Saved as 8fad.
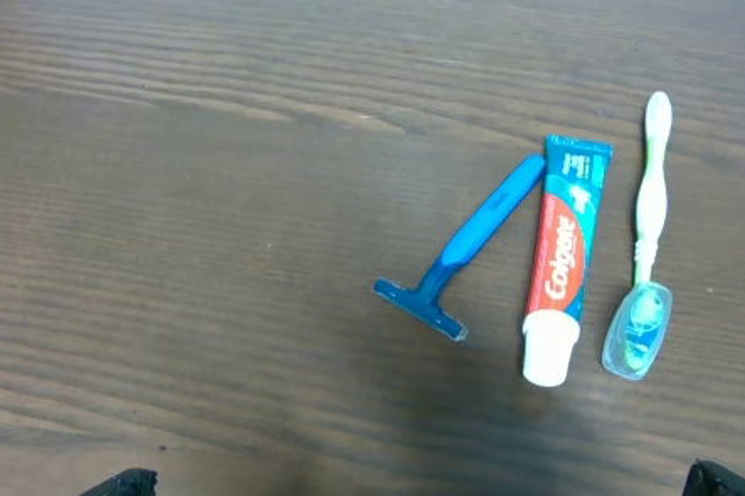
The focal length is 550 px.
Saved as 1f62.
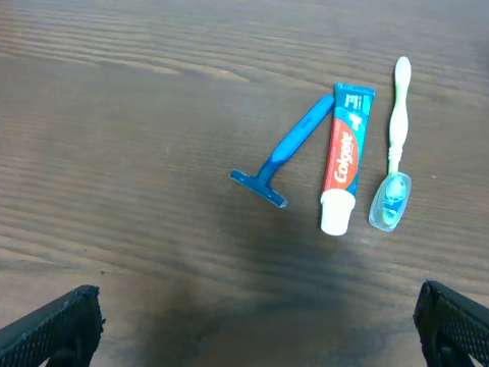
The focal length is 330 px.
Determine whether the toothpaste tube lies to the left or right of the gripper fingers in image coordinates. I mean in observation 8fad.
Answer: right
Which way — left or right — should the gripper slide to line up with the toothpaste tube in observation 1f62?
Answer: right
